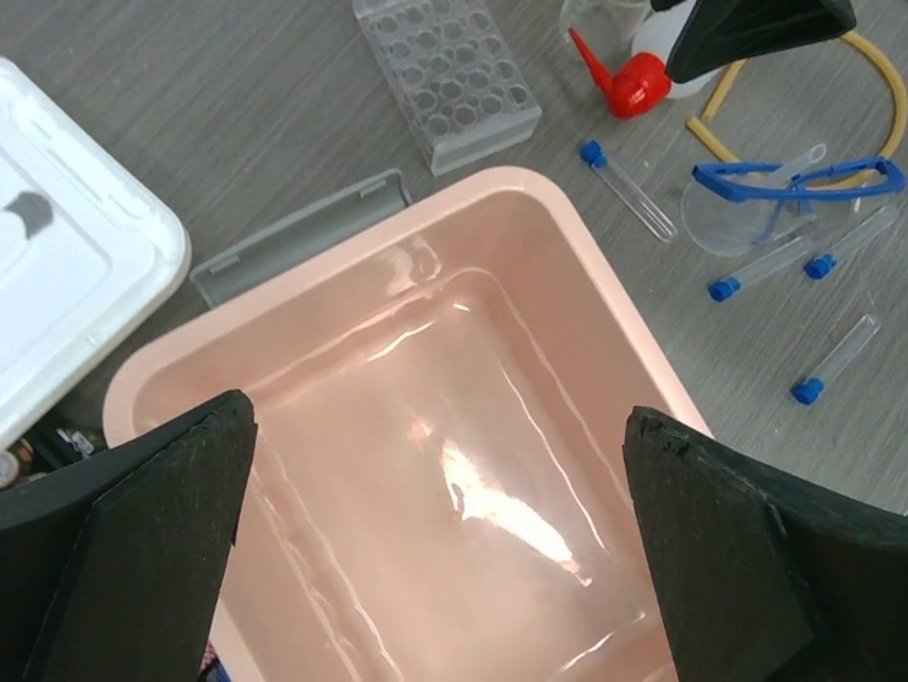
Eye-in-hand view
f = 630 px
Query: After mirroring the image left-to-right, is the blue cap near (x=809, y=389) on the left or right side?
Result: left
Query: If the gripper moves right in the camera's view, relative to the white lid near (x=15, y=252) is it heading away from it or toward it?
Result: away from it
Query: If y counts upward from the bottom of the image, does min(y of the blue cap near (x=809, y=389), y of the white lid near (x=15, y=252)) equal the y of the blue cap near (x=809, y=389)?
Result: yes
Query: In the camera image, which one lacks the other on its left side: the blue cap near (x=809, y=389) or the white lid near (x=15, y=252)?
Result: the white lid
